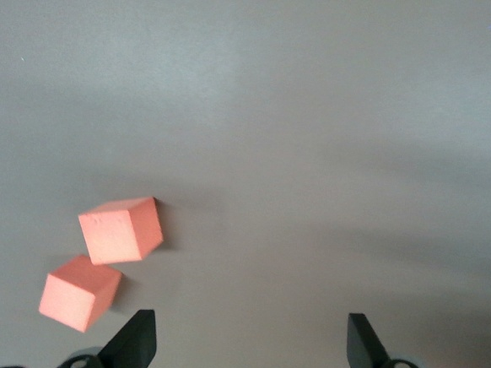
- Relative to my gripper, is the orange block near (79, 291) on the left or the right?
- Left.
- Forward distance along the gripper's pointing direction, fingertips to the orange block near (79, 291)?
- 22.0 centimetres.
